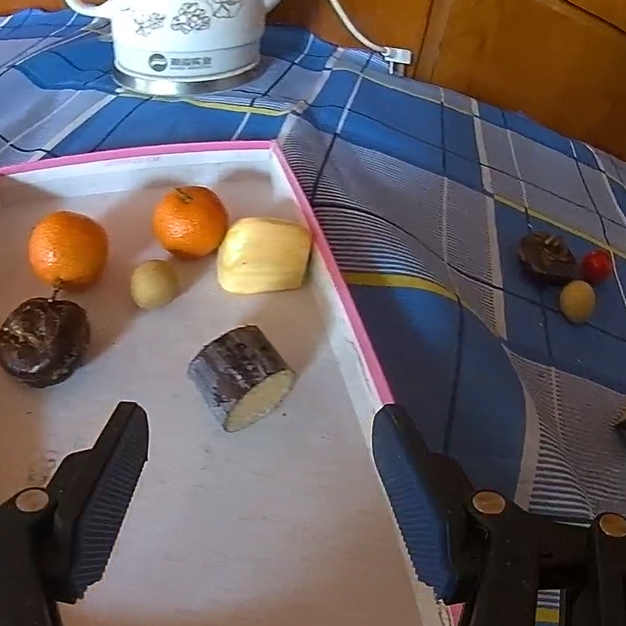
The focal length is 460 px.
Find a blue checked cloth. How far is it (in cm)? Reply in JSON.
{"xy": [478, 341], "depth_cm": 21.1}
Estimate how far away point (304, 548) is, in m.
0.156
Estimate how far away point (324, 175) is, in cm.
29.3
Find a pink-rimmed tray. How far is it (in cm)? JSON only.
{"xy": [260, 598], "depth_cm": 14.2}
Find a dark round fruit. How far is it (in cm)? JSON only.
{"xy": [41, 341], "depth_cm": 17.8}
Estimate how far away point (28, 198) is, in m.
0.265
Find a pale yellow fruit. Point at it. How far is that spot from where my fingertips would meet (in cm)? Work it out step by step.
Where the fingertips would meet: pixel (257, 409), depth ≈ 13.1 cm
Pale yellow fruit: pixel (152, 284), depth ≈ 21.2 cm
Ahead = object depth - fingertip depth = 21.2 - 13.1 = 8.1 cm
Right of the fingertips ≈ -5.0 cm
Down from the fingertips ≈ -3.8 cm
Total distance = sqrt(ahead^2 + right^2 + down^2) = sqrt(8.1^2 + (-5.0)^2 + (-3.8)^2) = 10.2 cm
